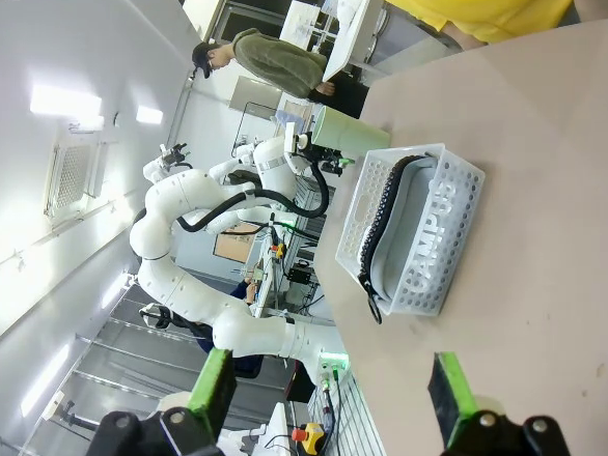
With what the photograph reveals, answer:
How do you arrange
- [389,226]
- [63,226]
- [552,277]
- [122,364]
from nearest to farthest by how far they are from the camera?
[552,277], [389,226], [63,226], [122,364]

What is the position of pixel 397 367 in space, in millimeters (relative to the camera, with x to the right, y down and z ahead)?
(134, 199, 500)

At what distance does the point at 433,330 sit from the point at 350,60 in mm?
1394

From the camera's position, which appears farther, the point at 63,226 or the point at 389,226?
the point at 63,226

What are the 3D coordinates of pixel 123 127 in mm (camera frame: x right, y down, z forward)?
(-1706, -960, 3206)

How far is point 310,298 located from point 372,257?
6.860 feet

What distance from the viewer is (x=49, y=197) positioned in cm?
219.8

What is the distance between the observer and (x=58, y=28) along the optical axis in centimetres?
169.9

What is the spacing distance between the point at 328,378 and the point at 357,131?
0.653 meters

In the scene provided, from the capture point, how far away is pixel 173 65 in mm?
3991

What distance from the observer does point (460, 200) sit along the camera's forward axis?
0.408 metres

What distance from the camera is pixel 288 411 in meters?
1.205

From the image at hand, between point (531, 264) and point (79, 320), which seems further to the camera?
point (79, 320)

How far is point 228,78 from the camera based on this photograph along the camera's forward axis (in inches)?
182.54

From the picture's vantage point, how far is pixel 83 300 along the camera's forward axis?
10.264ft

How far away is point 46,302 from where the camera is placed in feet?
7.975

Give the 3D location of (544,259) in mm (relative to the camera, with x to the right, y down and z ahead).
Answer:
(221, 27, 296)

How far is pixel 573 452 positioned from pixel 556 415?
0.037 meters

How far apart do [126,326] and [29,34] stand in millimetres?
2826

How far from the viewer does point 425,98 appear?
0.652 meters

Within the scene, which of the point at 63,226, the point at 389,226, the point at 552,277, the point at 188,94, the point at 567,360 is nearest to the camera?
the point at 567,360

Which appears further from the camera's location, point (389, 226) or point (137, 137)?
point (137, 137)

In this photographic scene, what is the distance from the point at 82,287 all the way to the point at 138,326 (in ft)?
2.308
